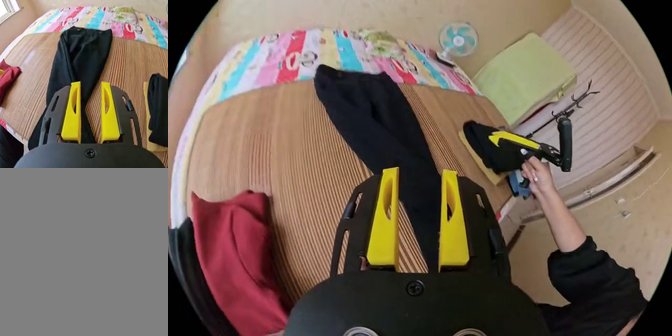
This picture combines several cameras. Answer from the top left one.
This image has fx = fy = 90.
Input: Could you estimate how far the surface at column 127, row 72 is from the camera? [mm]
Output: It's 407 millimetres away.
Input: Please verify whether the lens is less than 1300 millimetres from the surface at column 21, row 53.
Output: yes
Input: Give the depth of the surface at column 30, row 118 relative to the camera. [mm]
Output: I'd say 352 millimetres.
